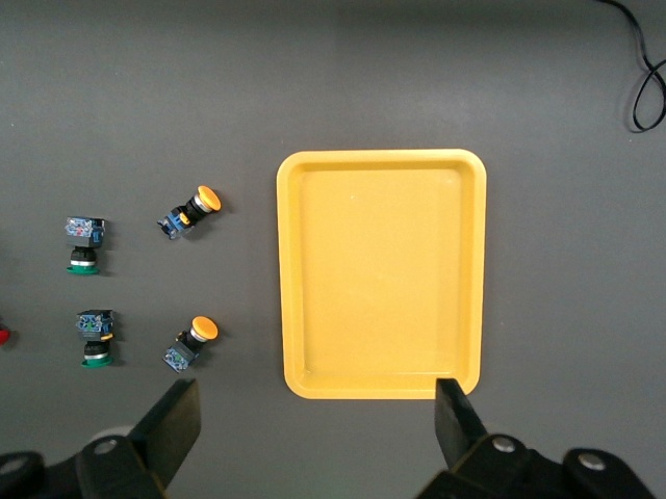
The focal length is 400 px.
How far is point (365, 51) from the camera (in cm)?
51.8
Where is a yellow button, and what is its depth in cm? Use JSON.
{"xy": [204, 326], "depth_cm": 55.9}
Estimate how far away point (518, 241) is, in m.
0.541
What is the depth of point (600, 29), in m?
0.500
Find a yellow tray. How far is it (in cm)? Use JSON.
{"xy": [382, 228], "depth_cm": 54.6}
